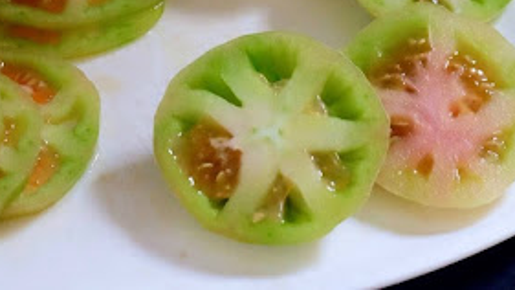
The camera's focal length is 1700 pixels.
need width of the sliced green tomato at (x=270, y=138)
Options: 7.3 cm | 3.8 cm
7.3 cm
Depth of the sliced green tomato at (x=270, y=138) from the viewer?
Options: 52.9 cm | 74.9 cm | 37.4 cm | 106.1 cm
52.9 cm
